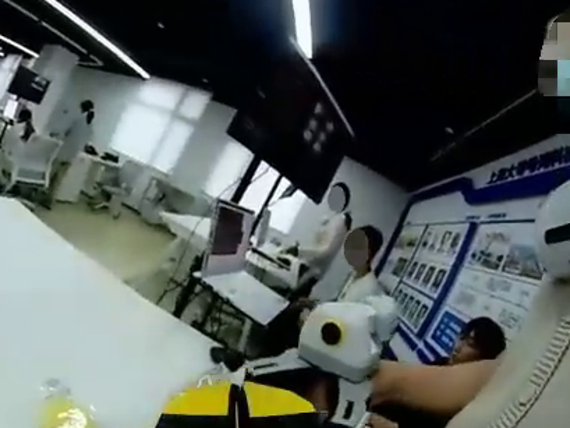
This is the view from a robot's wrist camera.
Input: Do you think the spot at pixel (448, 272) or the spot at pixel (108, 110) is closer to the camera? Answer in a sentence.
Output: The spot at pixel (448, 272) is closer to the camera.
Input: What's the range from the camera to the spot at pixel (344, 360)? Use m. Answer in a sentence.
Output: The depth is 0.233 m.
Input: What's the camera depth reading for the spot at pixel (42, 239)? Use m. Tell me briefly.
Output: Somewhere near 0.686 m.
Input: what depth is the spot at pixel (25, 241) at
Use m. Tell me briefly.
Output: 0.603 m or so.
Input: So how far away from us is the spot at pixel (294, 52) in this picture? Use m. Tell me briefly.
Output: Approximately 0.776 m.
Input: Can you tell how far the spot at pixel (259, 314) is from the camera? Use m. Tell me briefly.
Output: 0.825 m or so.
